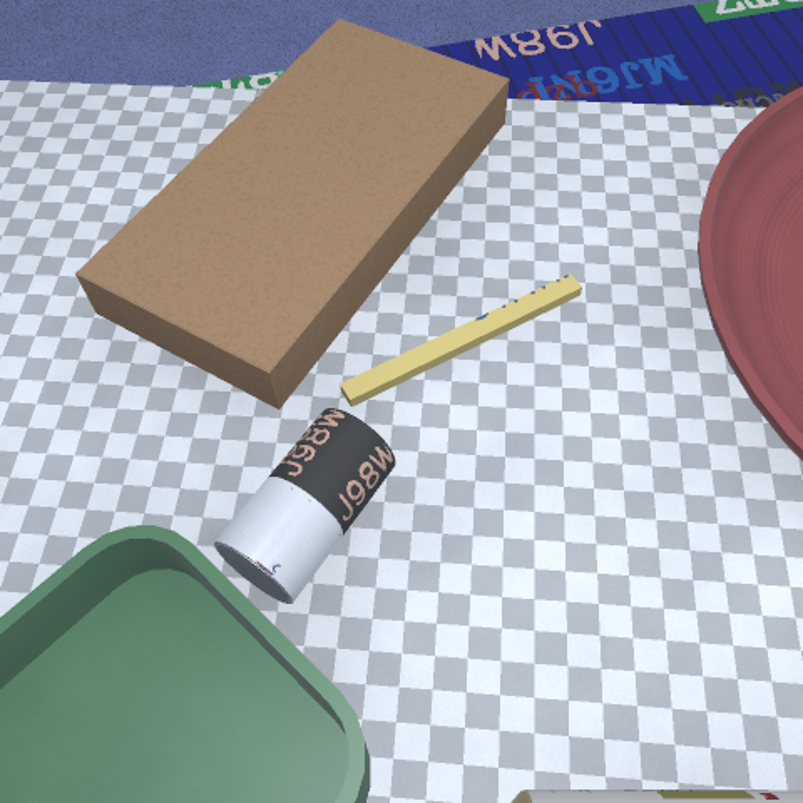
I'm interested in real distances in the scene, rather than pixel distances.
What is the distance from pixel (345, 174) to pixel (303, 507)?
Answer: 15.9 centimetres
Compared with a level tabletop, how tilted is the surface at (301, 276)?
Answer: 0 deg
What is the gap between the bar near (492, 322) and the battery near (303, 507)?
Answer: 1.8 centimetres
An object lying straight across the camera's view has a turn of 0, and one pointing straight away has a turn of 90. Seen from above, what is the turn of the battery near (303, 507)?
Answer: 56 deg
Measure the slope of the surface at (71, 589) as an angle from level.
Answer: 90 deg
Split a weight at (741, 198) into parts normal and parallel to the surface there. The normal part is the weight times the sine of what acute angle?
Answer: 62 deg
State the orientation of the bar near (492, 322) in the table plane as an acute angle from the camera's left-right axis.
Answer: 30 deg
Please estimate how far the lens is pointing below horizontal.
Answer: 58 deg
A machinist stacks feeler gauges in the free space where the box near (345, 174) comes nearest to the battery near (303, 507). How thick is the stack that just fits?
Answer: 2.3 centimetres
